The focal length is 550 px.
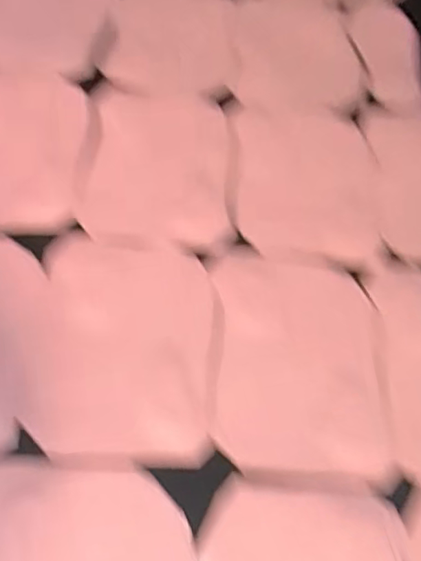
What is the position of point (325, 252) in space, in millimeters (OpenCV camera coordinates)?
(131, -30, 668)

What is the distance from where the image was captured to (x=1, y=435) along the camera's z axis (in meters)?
0.460

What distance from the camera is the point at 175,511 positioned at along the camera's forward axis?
461 millimetres

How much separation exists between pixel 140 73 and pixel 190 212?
0.249m

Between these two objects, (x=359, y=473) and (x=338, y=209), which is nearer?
(x=359, y=473)

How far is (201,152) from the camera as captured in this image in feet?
2.353

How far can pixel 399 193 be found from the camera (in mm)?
735

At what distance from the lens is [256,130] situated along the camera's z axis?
756 mm

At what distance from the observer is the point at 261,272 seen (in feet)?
2.108

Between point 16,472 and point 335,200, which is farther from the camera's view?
point 335,200

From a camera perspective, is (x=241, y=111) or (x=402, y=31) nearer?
(x=241, y=111)

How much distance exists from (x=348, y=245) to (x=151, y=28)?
458 mm

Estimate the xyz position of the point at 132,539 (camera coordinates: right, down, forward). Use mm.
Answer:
(-66, 218, 439)

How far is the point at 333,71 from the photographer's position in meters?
0.830

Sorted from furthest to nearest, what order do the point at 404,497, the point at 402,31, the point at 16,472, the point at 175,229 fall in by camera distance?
the point at 402,31 > the point at 175,229 > the point at 404,497 > the point at 16,472

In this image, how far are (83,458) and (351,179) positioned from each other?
482 mm

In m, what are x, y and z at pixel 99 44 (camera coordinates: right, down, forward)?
(-0.166, -0.345, 0.816)

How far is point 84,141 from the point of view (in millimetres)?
696

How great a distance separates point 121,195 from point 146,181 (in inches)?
1.46

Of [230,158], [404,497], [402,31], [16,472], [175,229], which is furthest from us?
[402,31]

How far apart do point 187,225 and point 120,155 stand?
0.432 feet

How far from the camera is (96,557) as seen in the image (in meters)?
0.426

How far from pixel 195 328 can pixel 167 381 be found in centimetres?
7.3
